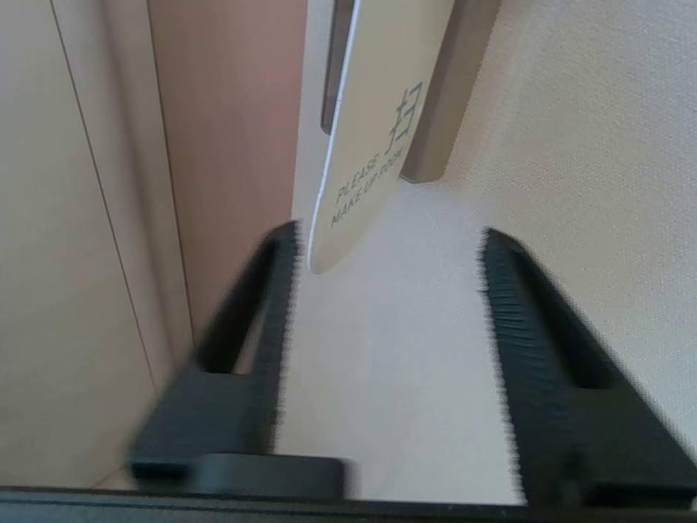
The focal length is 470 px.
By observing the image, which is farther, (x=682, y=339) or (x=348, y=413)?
(x=348, y=413)

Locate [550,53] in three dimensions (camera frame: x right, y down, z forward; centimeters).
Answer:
(7.7, -7.9, 17.8)

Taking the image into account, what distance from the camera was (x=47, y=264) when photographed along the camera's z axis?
54.3cm

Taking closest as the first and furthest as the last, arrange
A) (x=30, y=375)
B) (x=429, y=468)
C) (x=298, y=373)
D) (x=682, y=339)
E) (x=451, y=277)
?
1. (x=682, y=339)
2. (x=451, y=277)
3. (x=429, y=468)
4. (x=298, y=373)
5. (x=30, y=375)

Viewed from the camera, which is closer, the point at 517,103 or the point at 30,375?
the point at 517,103

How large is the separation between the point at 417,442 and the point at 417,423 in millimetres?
21

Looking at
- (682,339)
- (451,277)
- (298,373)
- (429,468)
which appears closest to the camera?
(682,339)

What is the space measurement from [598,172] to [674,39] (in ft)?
0.168

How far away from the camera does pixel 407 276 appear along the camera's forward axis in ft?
0.964

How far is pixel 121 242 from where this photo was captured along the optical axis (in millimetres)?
607

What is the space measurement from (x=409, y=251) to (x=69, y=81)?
39.9 cm

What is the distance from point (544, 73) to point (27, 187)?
0.508 m

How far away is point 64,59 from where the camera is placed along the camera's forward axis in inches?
17.64

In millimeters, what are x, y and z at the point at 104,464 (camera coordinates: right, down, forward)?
(-434, 361, 823)

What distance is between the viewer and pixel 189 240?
70.5 cm

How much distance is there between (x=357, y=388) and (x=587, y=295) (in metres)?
0.238

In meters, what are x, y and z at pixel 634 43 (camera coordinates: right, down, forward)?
(0.098, -0.074, 0.159)

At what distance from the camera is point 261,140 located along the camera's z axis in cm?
46.1

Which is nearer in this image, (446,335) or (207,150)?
(446,335)

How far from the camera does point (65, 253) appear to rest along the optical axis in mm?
554

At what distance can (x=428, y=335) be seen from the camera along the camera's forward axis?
1.007ft

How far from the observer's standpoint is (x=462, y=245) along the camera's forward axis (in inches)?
9.93

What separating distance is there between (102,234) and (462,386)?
48.3 centimetres
